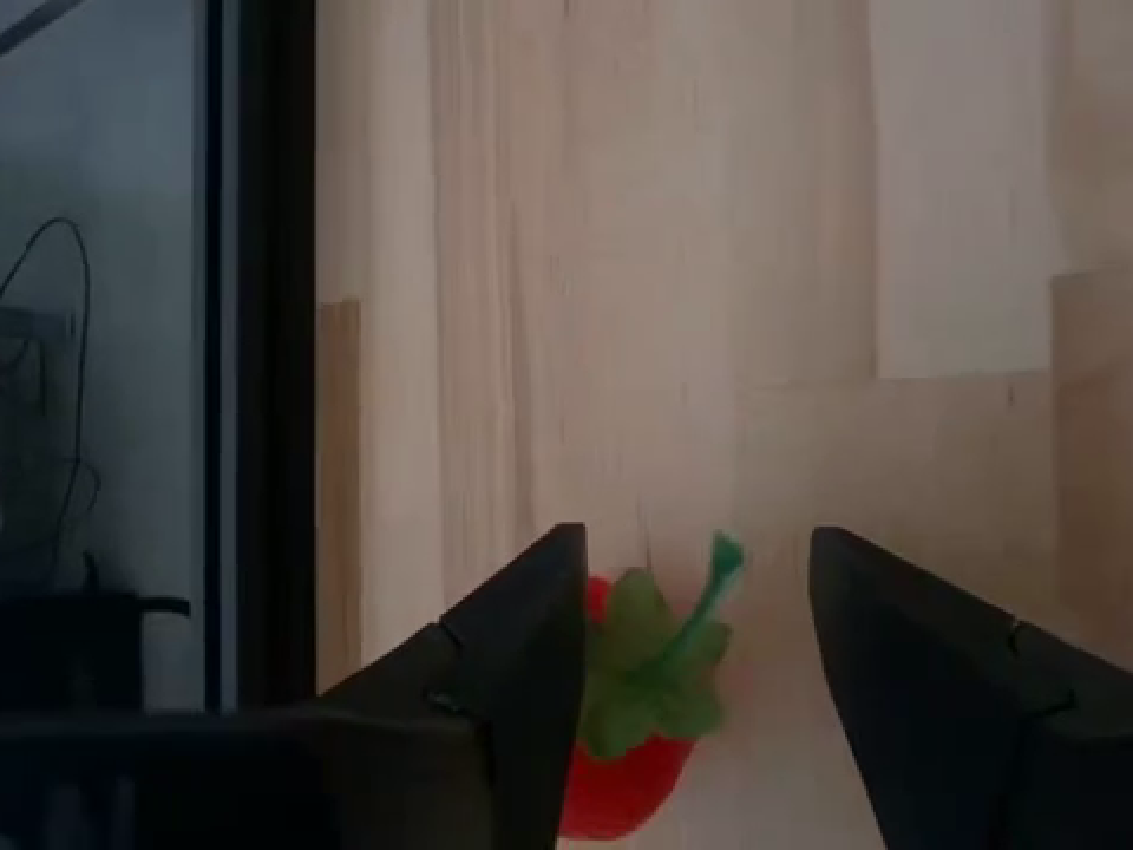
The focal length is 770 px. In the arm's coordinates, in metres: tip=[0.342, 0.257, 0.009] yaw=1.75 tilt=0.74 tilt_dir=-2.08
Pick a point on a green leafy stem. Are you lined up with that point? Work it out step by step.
Green leafy stem: at (643, 707)
Spot straight below the gripper: (752, 557)
Gap right in the image ~ -0.005 m
Gap up in the image ~ -0.020 m
Image right, in the arm's axes = (cos(yaw), sin(yaw)) = (cos(1.75), sin(1.75)) = (-0.178, 0.984)
Image up, in the arm's axes = (-sin(yaw), cos(yaw)) = (-0.984, -0.178)
Move = gap right * image right + gap up * image up = -0.005 * (-0.178, 0.984) + (-0.020) * (-0.984, -0.178) = (0.021, -0.001) m
Goal = tip + move = (0.342, 0.257) + (0.021, -0.001) = (0.363, 0.256) m
Length of the move = sqrt(0.021**2 + (-0.001)**2) = 0.021 m
Lined up (within 0.02 m)? 0.021 >= 0.02, so no
